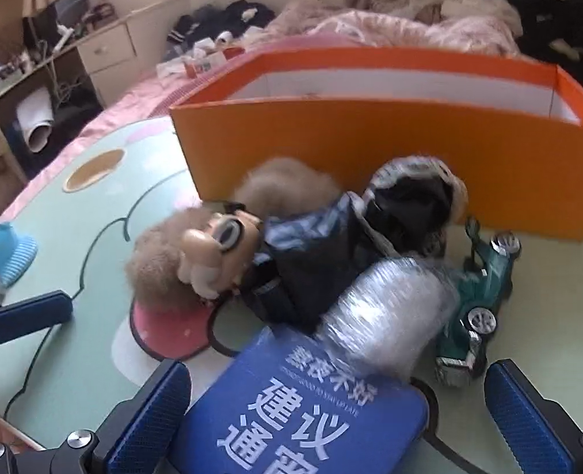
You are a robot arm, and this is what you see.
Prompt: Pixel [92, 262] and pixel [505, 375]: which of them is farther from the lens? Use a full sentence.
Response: Given pixel [92, 262] and pixel [505, 375], the farther one from the lens is pixel [92, 262].

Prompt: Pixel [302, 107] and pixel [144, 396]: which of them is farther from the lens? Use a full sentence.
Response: Given pixel [302, 107] and pixel [144, 396], the farther one from the lens is pixel [302, 107].

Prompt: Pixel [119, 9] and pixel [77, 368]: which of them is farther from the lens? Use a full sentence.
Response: Given pixel [119, 9] and pixel [77, 368], the farther one from the lens is pixel [119, 9].

